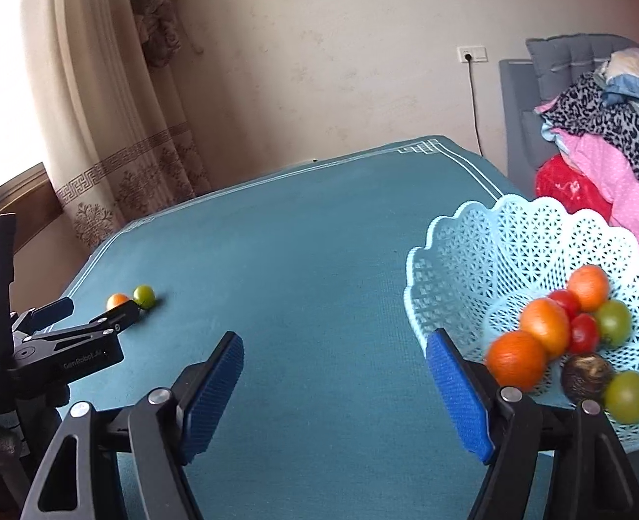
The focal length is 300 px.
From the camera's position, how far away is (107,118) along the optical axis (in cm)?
68.2

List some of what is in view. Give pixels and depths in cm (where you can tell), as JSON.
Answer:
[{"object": "green fruit", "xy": [143, 296], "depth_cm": 32.0}, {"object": "curtain", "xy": [108, 93], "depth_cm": 67.8}, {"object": "orange fruit", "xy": [116, 301]}, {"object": "light blue lattice basket", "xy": [500, 245], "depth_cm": 21.5}]

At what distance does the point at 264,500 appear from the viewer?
0.140 meters

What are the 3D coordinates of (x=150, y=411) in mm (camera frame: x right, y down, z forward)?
(-46, 40, 64)

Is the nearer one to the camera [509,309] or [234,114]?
[509,309]

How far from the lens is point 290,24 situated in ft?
3.680

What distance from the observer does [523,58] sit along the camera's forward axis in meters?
1.130

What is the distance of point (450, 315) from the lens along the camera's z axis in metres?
0.173

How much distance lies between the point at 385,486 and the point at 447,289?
0.134 m

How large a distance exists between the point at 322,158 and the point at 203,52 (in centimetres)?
86.4

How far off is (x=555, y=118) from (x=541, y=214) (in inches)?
54.27

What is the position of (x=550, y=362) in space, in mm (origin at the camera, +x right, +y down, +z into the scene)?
(148, 68, 144)

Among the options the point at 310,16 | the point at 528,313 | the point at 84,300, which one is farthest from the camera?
the point at 310,16

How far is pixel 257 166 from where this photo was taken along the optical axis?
1.525 meters

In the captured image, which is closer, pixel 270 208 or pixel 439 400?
pixel 439 400

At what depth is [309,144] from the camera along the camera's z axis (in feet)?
4.829

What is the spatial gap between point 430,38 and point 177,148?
1392mm

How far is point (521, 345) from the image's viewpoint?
0.128 metres
